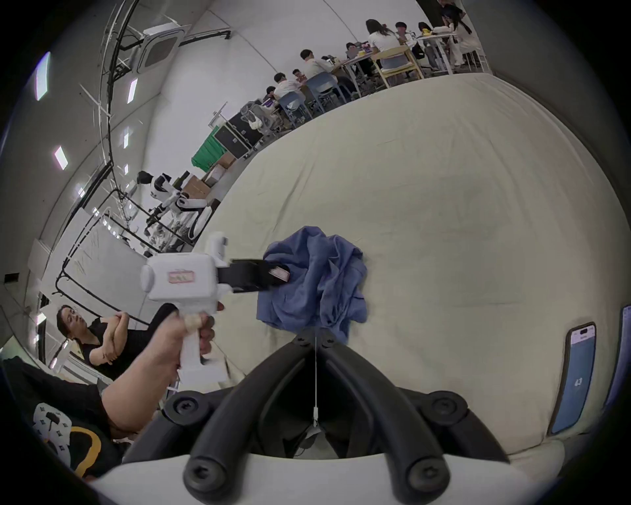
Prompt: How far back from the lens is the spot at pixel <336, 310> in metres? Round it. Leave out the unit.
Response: 0.29

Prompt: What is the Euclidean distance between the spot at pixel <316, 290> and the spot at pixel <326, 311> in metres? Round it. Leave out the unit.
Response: 0.04

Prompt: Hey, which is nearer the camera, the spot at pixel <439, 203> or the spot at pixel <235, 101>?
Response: spot at pixel <439, 203>

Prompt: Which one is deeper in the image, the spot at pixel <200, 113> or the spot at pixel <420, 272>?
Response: spot at pixel <200, 113>

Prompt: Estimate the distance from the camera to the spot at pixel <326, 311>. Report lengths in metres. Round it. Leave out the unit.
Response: 0.29

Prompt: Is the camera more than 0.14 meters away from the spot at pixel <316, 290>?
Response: Yep

